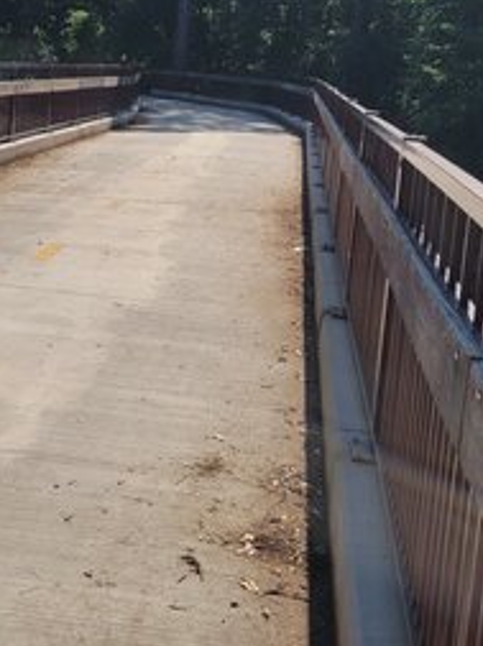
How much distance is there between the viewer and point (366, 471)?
536 centimetres

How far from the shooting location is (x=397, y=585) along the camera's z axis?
170 inches

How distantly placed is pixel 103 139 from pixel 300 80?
2921 centimetres

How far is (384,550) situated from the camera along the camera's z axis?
4.54 metres

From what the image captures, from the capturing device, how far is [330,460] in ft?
18.8

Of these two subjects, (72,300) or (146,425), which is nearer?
(146,425)

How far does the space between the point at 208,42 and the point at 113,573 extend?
56766 millimetres

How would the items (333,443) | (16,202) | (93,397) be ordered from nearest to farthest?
1. (333,443)
2. (93,397)
3. (16,202)

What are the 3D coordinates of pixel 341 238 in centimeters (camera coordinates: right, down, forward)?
(80, -68, 1027)

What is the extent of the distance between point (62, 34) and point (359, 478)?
5717 cm

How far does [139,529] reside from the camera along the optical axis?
5.14m

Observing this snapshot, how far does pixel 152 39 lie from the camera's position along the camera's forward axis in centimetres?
5913

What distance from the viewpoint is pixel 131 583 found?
4.65 meters

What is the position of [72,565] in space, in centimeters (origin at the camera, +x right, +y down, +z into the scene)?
(-63, 90, 475)

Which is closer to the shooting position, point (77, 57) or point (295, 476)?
point (295, 476)

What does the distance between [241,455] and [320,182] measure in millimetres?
10223

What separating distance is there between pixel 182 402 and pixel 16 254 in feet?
14.4

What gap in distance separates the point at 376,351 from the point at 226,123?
100ft

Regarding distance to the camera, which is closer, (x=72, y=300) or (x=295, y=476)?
(x=295, y=476)

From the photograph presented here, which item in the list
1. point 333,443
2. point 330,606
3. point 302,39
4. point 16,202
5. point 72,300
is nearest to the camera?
point 330,606

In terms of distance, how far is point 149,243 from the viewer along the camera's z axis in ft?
40.1

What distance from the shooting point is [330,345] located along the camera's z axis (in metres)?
7.36

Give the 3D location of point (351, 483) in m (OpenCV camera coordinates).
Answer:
(0.44, 0.65, 5.23)
